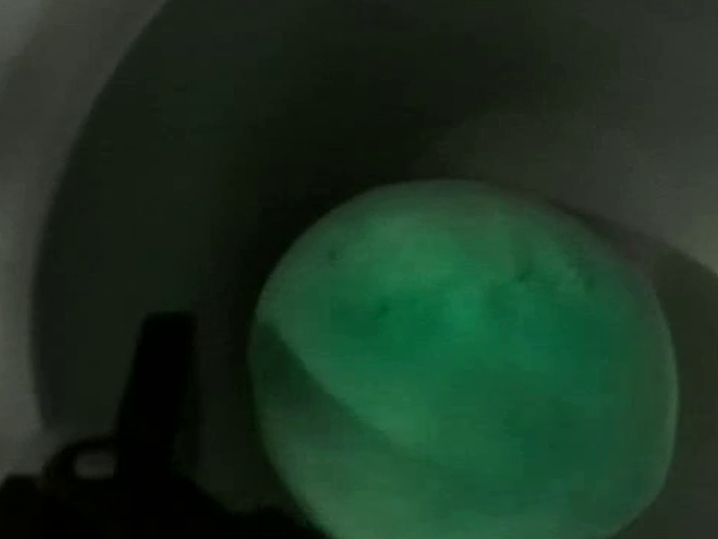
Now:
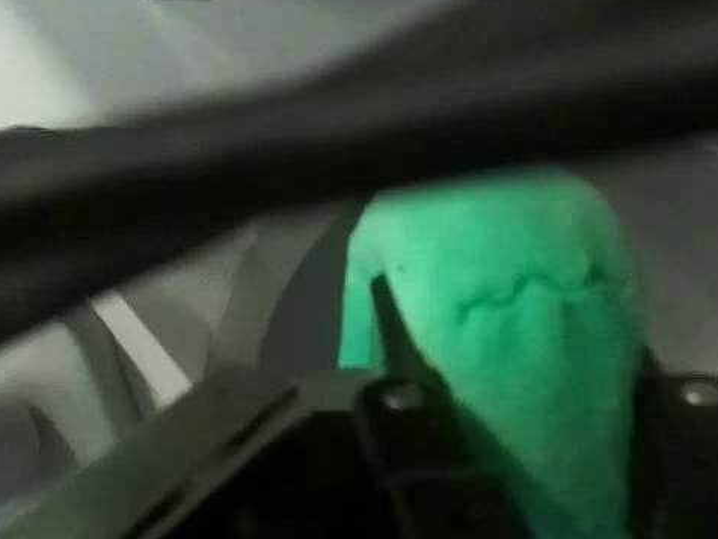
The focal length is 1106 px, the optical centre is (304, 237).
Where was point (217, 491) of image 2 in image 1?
on the gripper
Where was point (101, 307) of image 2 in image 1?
out of view
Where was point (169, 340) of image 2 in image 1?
out of view
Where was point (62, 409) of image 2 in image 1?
out of view
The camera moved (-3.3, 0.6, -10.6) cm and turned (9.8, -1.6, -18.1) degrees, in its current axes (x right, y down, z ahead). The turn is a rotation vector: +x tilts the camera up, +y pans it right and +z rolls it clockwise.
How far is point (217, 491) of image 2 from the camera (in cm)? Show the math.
In image 1: it moves with the camera, so can't triangulate
Depth by eye ≈ 11.4 cm
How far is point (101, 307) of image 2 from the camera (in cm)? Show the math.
In image 1: out of view, so can't triangulate
Depth by eye ≈ 26.5 cm
